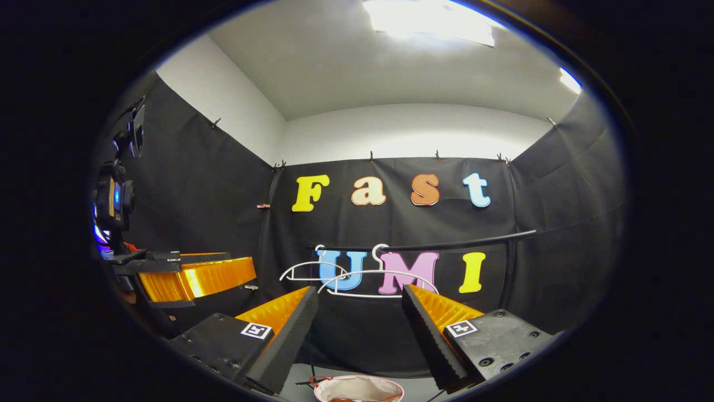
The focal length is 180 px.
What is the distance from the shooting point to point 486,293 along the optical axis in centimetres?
75.8

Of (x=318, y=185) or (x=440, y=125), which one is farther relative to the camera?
(x=440, y=125)

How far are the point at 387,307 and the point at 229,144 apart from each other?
164.9cm

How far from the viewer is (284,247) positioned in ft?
3.81

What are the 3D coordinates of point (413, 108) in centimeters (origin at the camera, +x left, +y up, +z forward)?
(-75.9, 151.2, 199.7)

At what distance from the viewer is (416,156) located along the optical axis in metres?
1.32

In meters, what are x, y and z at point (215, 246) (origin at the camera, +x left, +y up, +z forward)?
(0.922, -0.296, 0.832)

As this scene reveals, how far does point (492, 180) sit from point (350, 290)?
137.0 cm

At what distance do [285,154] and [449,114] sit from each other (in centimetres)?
225.2

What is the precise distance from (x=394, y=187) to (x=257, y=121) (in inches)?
80.41

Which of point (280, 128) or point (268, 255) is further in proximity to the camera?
point (280, 128)

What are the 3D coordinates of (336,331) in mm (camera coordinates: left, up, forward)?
(147, -945, 889)

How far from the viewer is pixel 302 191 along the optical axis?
1.32 metres

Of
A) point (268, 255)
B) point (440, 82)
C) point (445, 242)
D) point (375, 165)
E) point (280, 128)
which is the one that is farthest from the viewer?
point (280, 128)

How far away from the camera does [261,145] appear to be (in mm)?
1913

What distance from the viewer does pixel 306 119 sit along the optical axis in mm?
2341

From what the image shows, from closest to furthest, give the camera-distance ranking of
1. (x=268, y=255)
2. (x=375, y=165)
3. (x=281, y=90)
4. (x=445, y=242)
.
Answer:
(x=445, y=242) < (x=268, y=255) < (x=375, y=165) < (x=281, y=90)

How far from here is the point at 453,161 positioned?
122.8cm

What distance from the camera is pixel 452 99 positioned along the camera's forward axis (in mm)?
1800

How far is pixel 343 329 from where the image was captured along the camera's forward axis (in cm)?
88.8

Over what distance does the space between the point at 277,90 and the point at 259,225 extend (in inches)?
84.26

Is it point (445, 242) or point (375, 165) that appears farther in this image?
point (375, 165)

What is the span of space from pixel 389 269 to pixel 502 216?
90.3 centimetres
